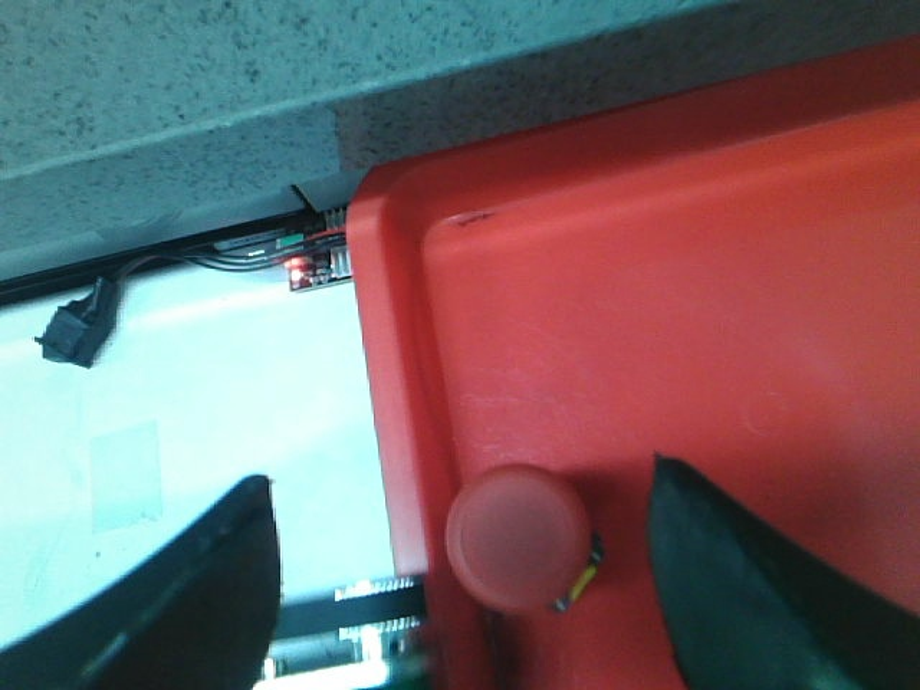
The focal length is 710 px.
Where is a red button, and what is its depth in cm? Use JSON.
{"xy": [516, 536], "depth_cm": 18.2}
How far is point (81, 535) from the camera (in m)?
0.29
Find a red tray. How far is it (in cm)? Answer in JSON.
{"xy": [719, 288], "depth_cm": 27.1}
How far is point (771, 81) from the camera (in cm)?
25.1
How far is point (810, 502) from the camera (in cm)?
24.3
